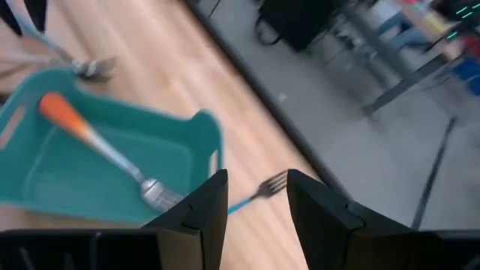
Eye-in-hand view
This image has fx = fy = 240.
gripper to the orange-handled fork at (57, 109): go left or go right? left
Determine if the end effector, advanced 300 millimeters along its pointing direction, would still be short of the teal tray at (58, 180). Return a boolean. false
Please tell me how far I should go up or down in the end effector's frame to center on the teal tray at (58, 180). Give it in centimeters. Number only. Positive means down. 8.0
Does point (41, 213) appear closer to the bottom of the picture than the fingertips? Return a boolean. true
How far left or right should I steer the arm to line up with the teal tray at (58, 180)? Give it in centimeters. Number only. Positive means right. -20.6
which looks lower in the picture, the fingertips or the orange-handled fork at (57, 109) the fingertips
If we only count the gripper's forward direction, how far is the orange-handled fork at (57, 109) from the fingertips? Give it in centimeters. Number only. 15.4
